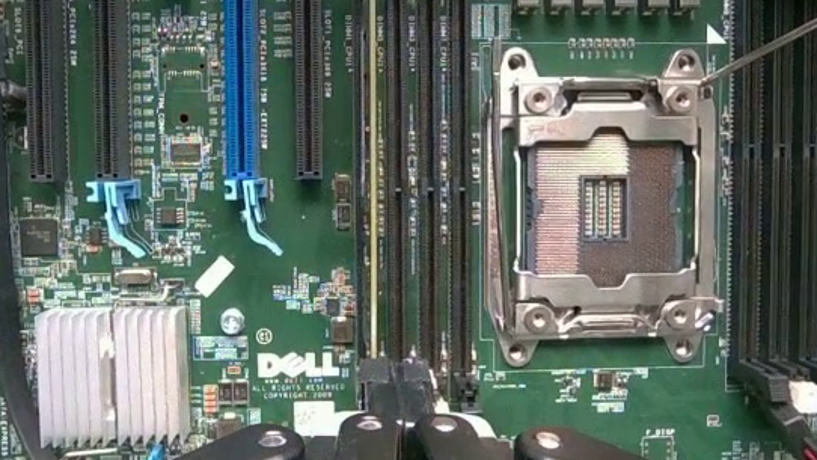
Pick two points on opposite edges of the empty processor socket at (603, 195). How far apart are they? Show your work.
Physical size ≈ 8.2 cm
Edge pixels: (603, 83), (603, 337)
Apparent size = 337 - 83 = 254 px
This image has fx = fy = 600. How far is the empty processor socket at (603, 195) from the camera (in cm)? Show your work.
Distance from the camera = focal length · physical size / apparent size = 600 · 8.2 / 254 = 19.4 cm
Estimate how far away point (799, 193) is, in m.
0.19
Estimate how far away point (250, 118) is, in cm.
18.3
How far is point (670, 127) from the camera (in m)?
0.19
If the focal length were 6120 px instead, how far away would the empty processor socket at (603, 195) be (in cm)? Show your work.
Distance from the camera = focal length · physical size / apparent size = 6120 · 8.2 / 254 = 197.6 cm
